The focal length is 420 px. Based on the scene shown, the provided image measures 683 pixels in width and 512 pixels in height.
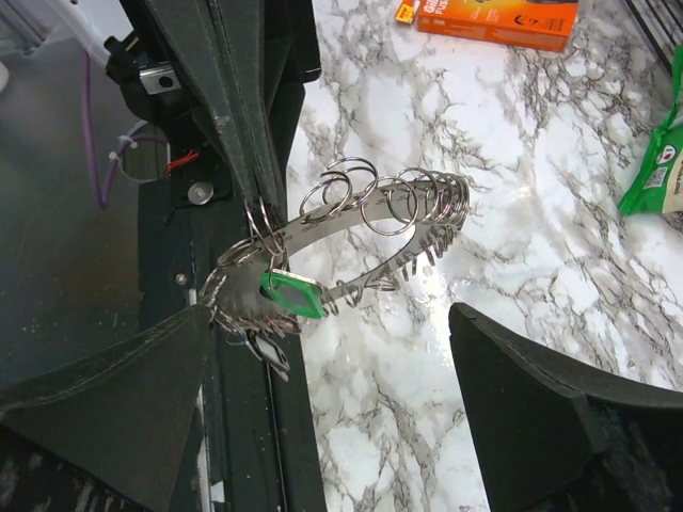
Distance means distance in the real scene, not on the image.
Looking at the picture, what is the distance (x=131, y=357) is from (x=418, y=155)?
0.407 metres

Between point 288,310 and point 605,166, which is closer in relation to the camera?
point 288,310

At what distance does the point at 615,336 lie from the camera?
358 mm

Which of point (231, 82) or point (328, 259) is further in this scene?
point (328, 259)

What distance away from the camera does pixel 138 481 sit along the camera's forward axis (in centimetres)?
9.7

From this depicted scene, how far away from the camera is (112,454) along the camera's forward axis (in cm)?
8.6

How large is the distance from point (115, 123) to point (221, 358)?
35.4 cm

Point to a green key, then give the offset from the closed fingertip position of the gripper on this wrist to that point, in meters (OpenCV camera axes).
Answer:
(290, 293), offset (-0.015, -0.005, 0.020)

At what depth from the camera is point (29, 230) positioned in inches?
19.44

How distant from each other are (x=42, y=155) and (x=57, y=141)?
26 millimetres

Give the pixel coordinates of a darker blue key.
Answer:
(265, 350)

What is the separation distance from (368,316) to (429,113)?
9.63 inches

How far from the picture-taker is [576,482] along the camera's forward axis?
6.8cm

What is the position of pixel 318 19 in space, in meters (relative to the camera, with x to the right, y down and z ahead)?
(-0.035, -0.322, 0.561)

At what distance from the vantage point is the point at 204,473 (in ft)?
1.193

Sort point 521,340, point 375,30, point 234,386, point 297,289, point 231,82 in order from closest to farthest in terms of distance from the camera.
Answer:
point 521,340 < point 231,82 < point 297,289 < point 234,386 < point 375,30

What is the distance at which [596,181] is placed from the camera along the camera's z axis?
41.5 centimetres

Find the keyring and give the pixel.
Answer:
(358, 240)

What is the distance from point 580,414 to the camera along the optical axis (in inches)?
2.60

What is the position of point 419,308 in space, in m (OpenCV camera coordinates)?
(0.071, 0.047, 0.393)
